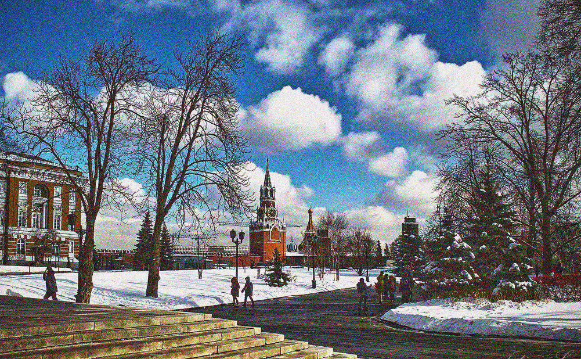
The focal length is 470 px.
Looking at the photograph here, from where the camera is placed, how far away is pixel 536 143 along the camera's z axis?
85.4ft

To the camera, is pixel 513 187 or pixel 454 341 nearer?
pixel 454 341

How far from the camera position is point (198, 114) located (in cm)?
2303

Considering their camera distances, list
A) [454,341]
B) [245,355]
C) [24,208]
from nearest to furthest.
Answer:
[245,355]
[454,341]
[24,208]

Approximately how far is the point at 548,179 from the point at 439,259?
6.79 meters

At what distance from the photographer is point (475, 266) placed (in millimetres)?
24657

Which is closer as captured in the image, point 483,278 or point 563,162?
point 563,162

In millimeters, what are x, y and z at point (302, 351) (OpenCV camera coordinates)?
(206, 3092, 8567)

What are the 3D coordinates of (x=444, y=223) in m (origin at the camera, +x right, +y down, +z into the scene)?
(9.09, 2.58, 28.19)

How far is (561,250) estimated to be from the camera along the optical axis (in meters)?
23.0

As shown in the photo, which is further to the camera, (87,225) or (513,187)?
(513,187)

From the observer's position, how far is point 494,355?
35.2 ft

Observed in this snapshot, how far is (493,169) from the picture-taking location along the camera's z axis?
83.4 ft

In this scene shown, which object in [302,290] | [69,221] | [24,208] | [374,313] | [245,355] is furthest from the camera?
[24,208]

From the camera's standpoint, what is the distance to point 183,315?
8.26m

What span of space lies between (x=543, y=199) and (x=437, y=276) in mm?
6950

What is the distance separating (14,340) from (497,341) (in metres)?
12.0

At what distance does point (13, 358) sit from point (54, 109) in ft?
52.6

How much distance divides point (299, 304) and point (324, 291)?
16.9m

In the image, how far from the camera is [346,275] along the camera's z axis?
7633 cm

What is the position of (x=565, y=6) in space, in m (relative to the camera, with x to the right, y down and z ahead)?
(8.50, -5.37, 14.80)

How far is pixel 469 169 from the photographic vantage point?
86.5ft

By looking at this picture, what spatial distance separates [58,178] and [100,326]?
15.3 metres
